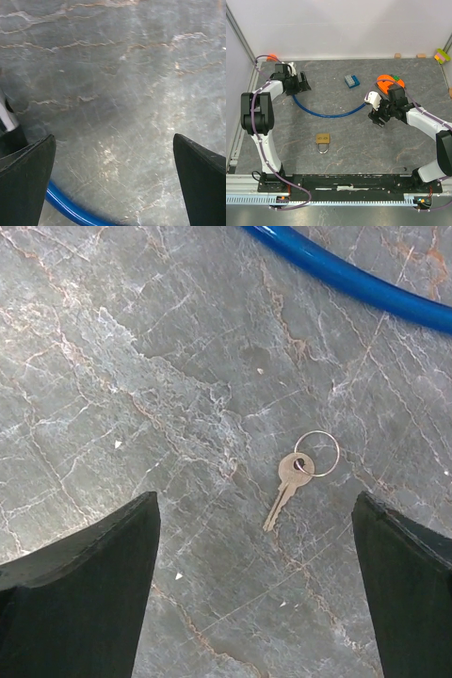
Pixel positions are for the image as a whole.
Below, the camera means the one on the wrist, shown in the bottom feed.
Sideways move to line up with the small loose key near (286,482), please. Report lengths in inches. Answer: Right 0.6 in.
At what distance from the camera does the small loose key near (286,482) appear, in inches? Answer: 8.0 in.
